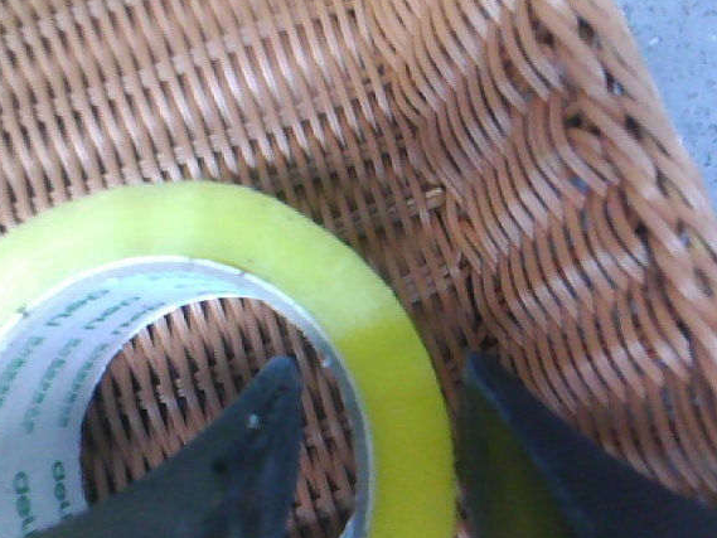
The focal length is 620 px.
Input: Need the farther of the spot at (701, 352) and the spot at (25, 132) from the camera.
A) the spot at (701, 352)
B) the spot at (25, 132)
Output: B
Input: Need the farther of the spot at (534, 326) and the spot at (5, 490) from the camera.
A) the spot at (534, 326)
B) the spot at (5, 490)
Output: A
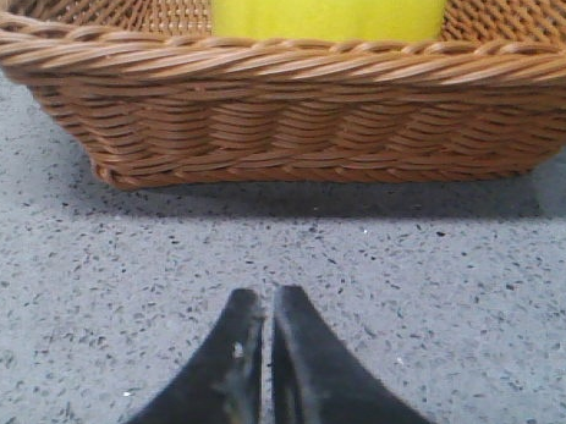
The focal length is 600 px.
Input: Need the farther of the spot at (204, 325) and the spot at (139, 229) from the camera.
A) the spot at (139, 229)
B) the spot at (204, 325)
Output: A
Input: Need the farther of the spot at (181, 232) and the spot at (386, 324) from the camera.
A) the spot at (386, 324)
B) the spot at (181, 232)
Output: B
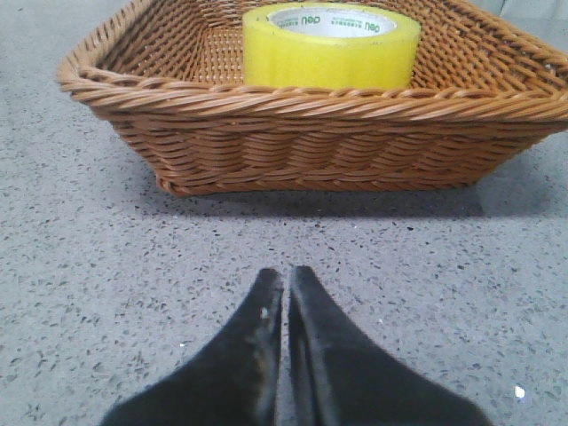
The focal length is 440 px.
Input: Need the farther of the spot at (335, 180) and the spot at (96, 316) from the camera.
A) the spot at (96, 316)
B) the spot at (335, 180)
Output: B
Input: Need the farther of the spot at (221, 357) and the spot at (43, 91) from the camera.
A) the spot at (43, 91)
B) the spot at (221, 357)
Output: A
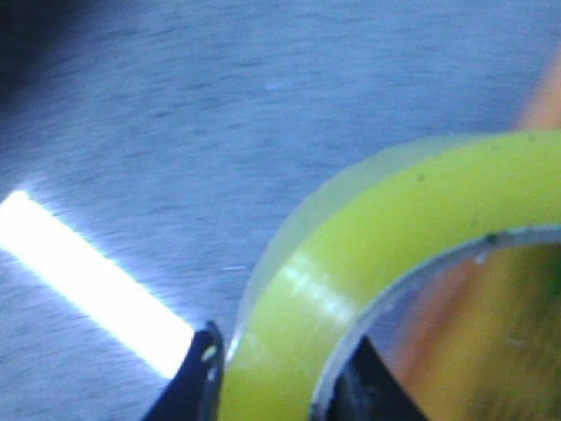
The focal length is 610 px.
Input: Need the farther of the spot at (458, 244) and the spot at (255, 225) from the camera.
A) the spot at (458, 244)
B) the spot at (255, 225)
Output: B
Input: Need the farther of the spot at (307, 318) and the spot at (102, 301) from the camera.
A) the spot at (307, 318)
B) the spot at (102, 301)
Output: B
